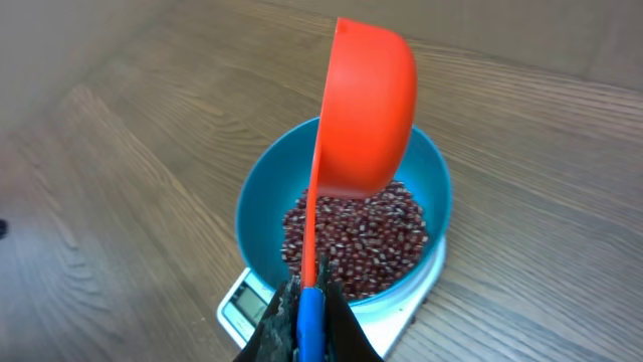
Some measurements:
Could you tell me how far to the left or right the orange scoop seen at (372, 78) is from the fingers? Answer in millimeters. It comes to 17 millimeters to the right.
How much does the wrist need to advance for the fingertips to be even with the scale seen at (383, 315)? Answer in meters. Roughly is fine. Approximately 0.13 meters.
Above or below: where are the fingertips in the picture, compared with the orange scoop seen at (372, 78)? In the picture, the fingertips are below the orange scoop seen at (372, 78).
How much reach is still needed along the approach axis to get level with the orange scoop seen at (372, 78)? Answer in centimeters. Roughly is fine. Approximately 4 centimeters.
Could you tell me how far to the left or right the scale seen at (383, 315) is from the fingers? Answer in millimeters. Roughly 53 millimeters to the right for the scale seen at (383, 315).
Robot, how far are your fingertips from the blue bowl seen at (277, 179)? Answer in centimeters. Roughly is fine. My estimate: 22 centimeters.
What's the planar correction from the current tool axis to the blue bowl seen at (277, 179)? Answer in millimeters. The in-plane displacement from the gripper axis to the blue bowl seen at (277, 179) amounts to 41 millimeters to the left and 59 millimeters down.
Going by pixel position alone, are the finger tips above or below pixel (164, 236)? The finger tips appear below pixel (164, 236) in the 2D image.
